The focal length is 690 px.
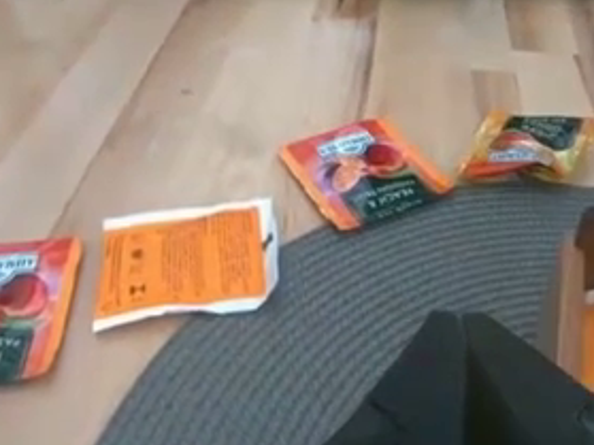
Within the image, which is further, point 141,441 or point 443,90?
point 443,90

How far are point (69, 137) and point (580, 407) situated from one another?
362mm

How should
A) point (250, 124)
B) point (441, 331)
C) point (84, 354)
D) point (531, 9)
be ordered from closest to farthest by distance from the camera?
1. point (441, 331)
2. point (84, 354)
3. point (250, 124)
4. point (531, 9)

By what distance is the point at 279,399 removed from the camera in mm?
260

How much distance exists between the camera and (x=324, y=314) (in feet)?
0.948

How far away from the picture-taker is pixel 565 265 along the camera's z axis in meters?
0.235

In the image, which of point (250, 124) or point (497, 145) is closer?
point (497, 145)

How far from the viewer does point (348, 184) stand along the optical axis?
344 millimetres

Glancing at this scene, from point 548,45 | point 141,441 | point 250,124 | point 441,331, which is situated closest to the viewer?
point 441,331

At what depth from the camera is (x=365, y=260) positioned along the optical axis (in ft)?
1.016

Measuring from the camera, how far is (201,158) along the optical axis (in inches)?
14.69

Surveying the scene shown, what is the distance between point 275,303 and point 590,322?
0.420 feet

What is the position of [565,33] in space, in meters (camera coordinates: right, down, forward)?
(0.189, -0.134, 0.464)

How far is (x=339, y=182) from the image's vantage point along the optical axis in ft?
1.133

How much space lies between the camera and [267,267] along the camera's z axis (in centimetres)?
30.5

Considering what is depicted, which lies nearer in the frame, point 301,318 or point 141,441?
point 141,441

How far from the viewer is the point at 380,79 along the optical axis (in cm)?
42.6

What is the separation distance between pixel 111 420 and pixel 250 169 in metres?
0.150

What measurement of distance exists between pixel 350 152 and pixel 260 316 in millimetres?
113

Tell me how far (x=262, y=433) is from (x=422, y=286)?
0.309 feet

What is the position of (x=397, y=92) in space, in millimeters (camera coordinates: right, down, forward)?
(62, -79, 414)

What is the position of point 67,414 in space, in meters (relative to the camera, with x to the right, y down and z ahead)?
(-0.081, 0.069, 0.263)

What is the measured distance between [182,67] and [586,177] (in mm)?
253
